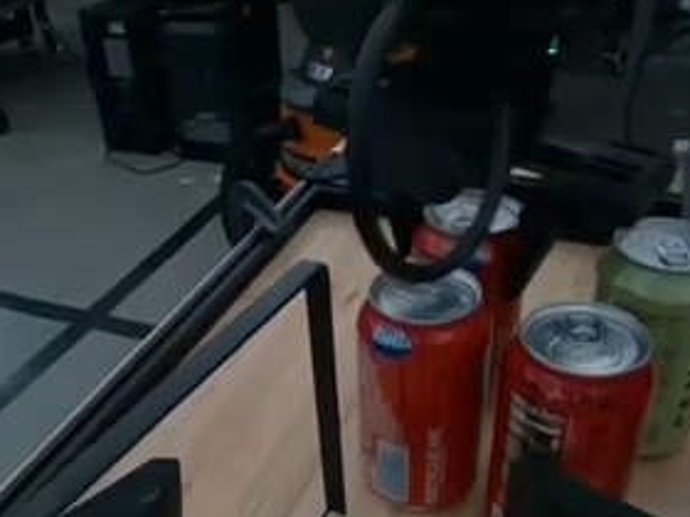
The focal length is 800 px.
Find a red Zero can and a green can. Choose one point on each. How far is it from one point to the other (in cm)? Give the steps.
Red Zero can: pixel (425, 318), depth: about 36.9 cm
Green can: pixel (664, 269), depth: about 38.3 cm
Difference in the image plane: about 12.1 cm
Depth difference = 38.3 - 36.9 = 1.4 cm
Straight-line distance = sqrt(difference in the image plane^2 + depth difference^2) = sqrt(12.1^2 + 1.4^2) = 12.2 cm
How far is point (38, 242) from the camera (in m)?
2.526
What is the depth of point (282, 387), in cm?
53.0
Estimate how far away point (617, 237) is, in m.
0.405
